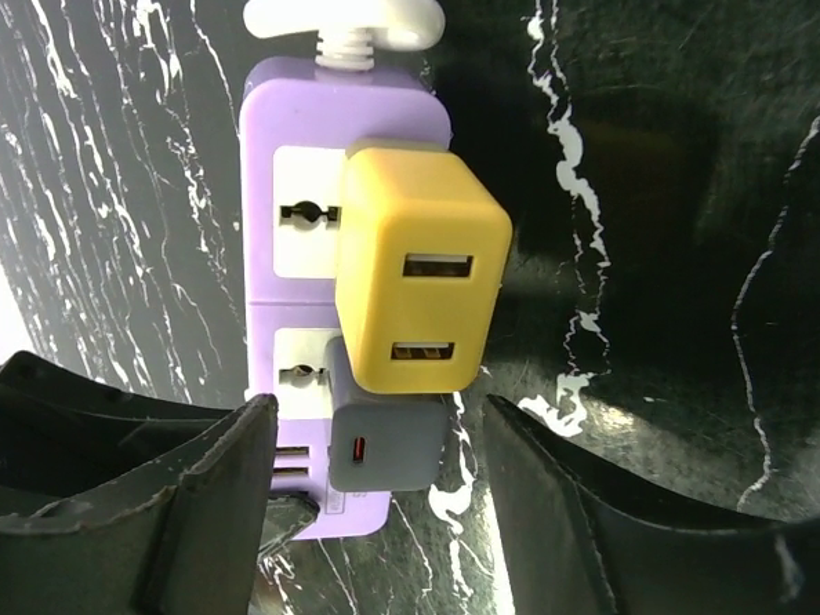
- A curtain drawn across the picture starting from the left side would cover which first, the yellow plug at 425,233 or the purple socket strip at 300,104?
- the purple socket strip
- Put a dot at the midpoint of the yellow plug at 425,233 and the purple socket strip at 300,104: is the yellow plug at 425,233 to the dot's left or right?
- right
